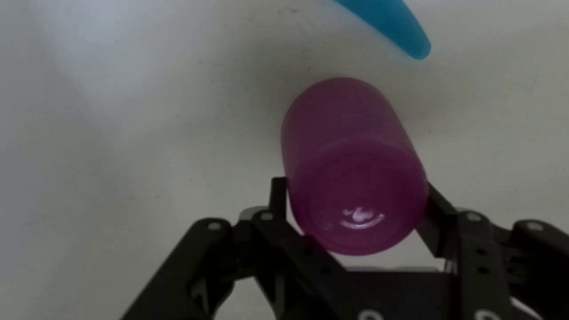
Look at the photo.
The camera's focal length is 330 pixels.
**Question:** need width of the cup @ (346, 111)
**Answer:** Probably around 2 inches.

